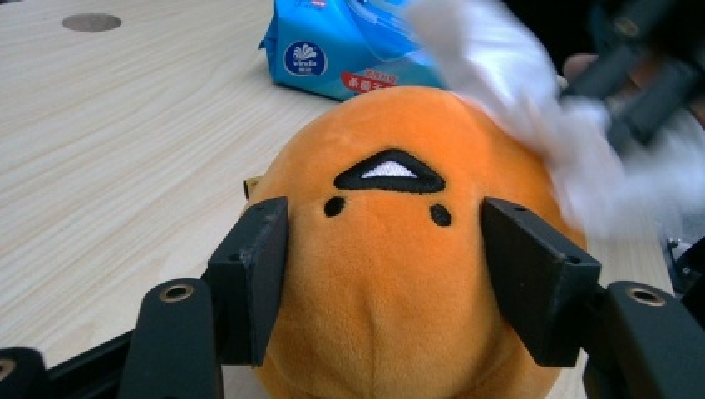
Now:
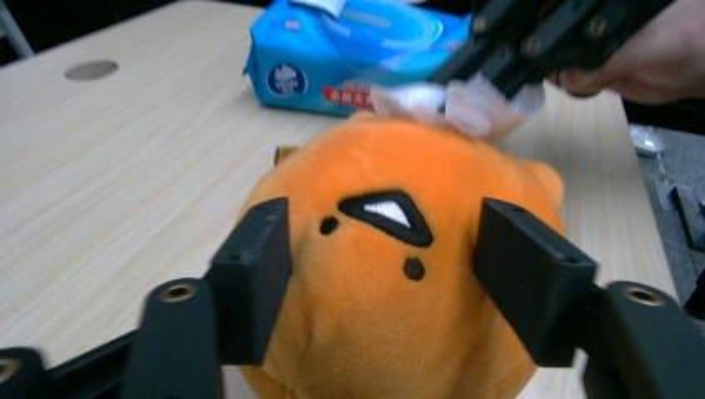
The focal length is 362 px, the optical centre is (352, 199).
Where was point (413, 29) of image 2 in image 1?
hidden
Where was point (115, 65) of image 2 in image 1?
[118, 21]
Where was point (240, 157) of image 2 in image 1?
[248, 131]
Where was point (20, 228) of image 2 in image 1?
[0, 176]
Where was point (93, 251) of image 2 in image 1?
[83, 210]
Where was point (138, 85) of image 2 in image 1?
[143, 45]
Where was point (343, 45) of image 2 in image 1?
[368, 31]
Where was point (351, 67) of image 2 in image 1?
[375, 54]
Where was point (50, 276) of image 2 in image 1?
[32, 232]
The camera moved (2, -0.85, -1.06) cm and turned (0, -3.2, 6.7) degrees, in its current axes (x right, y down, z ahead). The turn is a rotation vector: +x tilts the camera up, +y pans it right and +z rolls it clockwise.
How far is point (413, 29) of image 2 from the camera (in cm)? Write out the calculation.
Same point in image 1: hidden, so can't triangulate
Depth by eye ≈ 30.8 cm
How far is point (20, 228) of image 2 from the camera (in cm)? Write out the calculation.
Same point in image 1: (0, 176)
Lens distortion: small
Without the rotation = (0, 176) rotated by (0, 3.2, -6.7) degrees = (37, 215)
Disparity in x = 37 − 20 = 17 px
Pixels from centre = 37 − 352 = -315 px
Depth = (focal length × move right − pixels from centre × move ahead) / disparity = (362 × 2 − (-315) × (-1.06)) / 17 = (724 − 333.9) / 17 = 390.1 / 17 = 22.9 cm
